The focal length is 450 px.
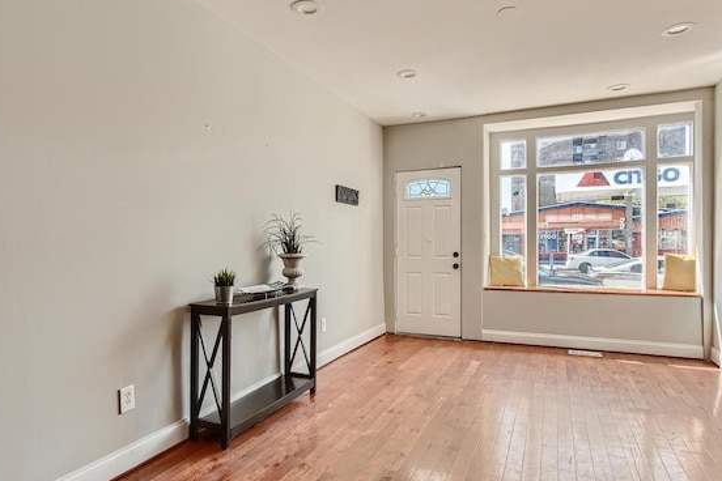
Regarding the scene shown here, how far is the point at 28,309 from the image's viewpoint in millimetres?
1842

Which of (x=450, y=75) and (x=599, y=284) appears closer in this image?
(x=450, y=75)

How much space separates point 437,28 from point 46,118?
92.6 inches

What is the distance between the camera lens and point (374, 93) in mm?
4334

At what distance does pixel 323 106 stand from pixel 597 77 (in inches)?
96.6

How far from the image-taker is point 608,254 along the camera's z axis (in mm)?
4955

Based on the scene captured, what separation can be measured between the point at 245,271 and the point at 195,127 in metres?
1.02

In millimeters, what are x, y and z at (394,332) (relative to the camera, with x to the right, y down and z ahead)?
(412, 1137, 5511)

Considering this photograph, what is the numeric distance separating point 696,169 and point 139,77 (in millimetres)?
4997

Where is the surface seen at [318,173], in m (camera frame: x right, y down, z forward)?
(-0.39, -0.62, 4.06)

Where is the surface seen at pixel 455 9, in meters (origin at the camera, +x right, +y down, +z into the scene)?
(0.59, -1.43, 2.76)

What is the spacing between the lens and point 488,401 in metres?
3.21

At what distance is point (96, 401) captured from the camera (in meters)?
2.10

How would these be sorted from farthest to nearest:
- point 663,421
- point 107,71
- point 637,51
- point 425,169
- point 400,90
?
point 425,169
point 400,90
point 637,51
point 663,421
point 107,71

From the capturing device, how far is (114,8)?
220cm

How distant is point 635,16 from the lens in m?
2.85

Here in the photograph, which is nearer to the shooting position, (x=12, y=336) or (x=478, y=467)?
(x=12, y=336)

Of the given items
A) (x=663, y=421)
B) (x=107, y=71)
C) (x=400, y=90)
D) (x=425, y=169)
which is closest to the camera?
(x=107, y=71)

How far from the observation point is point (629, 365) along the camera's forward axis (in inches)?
163

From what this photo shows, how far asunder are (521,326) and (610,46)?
2926mm

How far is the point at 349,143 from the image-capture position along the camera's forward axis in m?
4.70

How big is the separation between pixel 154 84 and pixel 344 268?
2.58 meters

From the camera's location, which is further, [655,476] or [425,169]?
[425,169]
